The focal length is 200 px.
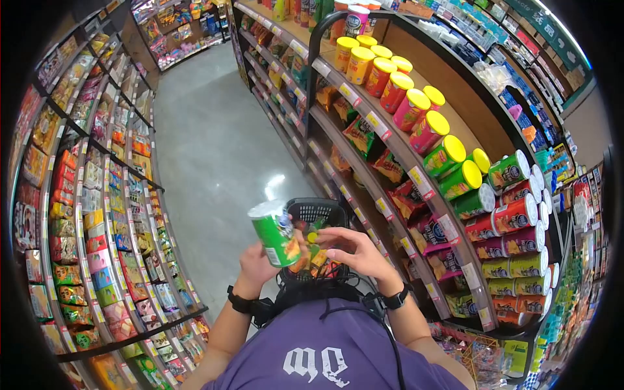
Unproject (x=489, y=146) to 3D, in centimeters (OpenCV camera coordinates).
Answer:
(63.0, -17.4, 48.8)

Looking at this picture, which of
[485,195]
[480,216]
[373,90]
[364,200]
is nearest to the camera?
[485,195]

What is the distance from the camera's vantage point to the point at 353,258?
36.6cm

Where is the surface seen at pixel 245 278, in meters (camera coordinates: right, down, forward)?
(-0.144, 0.176, 0.382)

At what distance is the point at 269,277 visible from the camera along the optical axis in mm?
414

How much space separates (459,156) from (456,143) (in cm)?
3.4

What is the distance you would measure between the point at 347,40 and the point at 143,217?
1.782 metres

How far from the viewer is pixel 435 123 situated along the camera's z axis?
394 millimetres

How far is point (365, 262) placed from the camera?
0.365m

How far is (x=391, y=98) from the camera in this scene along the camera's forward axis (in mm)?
487

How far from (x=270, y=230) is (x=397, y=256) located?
894 millimetres

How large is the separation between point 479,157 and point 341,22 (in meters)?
0.671

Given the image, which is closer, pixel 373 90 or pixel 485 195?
pixel 485 195

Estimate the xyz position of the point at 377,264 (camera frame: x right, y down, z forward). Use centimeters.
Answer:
(12.8, 13.5, 36.3)

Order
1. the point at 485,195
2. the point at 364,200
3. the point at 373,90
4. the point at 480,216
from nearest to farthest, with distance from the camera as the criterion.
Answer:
1. the point at 485,195
2. the point at 480,216
3. the point at 373,90
4. the point at 364,200

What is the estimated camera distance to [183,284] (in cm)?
129.0

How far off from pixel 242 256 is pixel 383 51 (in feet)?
2.300

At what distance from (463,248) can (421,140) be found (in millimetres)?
331

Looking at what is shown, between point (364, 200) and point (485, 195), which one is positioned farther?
point (364, 200)

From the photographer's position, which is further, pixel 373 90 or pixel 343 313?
pixel 373 90

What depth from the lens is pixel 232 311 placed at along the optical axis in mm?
365

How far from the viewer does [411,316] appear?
344mm

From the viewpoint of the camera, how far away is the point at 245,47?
151.5 cm
